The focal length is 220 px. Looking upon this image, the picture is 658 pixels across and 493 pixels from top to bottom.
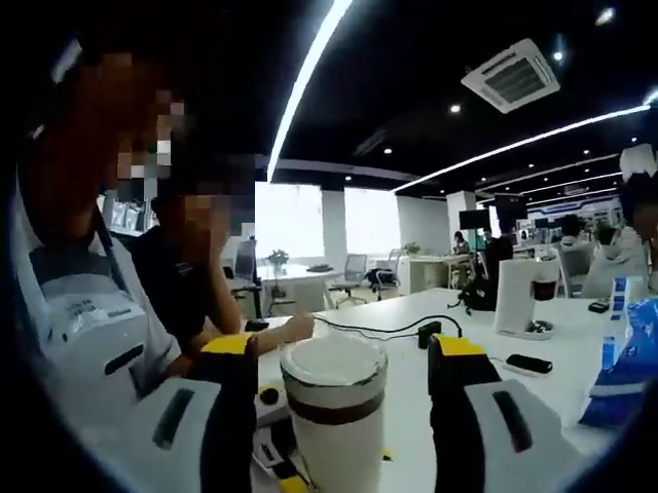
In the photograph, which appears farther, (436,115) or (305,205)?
(305,205)

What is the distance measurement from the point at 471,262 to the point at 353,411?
4.051m

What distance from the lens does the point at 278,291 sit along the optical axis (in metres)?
3.149

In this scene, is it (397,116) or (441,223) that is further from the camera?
(441,223)

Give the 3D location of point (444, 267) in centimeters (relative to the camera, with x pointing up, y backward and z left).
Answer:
(-47.1, -360.6, -188.5)

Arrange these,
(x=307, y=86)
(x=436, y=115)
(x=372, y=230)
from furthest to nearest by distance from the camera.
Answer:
(x=372, y=230)
(x=436, y=115)
(x=307, y=86)

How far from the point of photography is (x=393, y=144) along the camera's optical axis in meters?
3.703

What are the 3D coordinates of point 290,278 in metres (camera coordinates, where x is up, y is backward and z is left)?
(-0.416, -2.355, 0.559)

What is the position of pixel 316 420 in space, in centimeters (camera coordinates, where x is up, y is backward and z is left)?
(-9.3, -8.3, 1.3)

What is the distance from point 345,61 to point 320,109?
0.992 meters

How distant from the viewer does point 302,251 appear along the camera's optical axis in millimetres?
4796

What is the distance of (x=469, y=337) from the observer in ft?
1.637

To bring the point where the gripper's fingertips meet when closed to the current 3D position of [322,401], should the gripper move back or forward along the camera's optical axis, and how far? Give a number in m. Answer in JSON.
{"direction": "back", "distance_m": 0.044}

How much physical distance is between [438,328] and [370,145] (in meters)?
3.797

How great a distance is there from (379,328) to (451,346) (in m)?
0.657

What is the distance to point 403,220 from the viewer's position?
18.487 ft

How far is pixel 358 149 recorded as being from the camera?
12.842 feet

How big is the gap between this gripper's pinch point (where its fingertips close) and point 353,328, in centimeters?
63.4

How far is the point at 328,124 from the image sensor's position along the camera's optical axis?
309.0 cm

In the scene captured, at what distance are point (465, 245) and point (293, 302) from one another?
3.359m

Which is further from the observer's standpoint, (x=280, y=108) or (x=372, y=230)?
(x=372, y=230)

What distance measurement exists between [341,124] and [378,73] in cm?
123.7

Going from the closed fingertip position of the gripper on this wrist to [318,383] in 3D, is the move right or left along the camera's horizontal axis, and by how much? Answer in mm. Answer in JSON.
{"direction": "left", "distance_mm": 22}

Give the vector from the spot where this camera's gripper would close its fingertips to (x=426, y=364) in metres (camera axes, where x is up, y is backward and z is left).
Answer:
(-0.225, -0.283, -0.184)

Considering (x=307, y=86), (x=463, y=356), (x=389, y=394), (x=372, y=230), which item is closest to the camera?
(x=463, y=356)

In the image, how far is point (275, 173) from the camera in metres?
4.690

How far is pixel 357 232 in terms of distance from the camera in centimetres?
541.4
